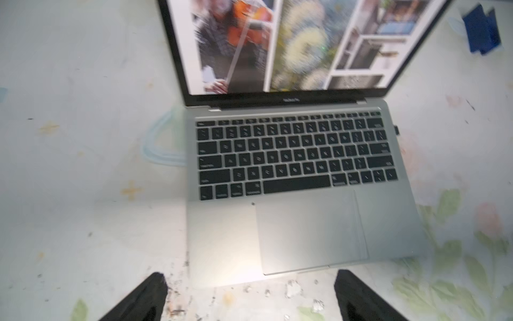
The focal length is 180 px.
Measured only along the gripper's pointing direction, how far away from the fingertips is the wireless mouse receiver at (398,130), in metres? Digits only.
0.22
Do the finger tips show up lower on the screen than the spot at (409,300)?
no
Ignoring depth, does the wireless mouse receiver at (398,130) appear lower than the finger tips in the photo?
no
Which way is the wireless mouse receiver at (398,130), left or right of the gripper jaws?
right
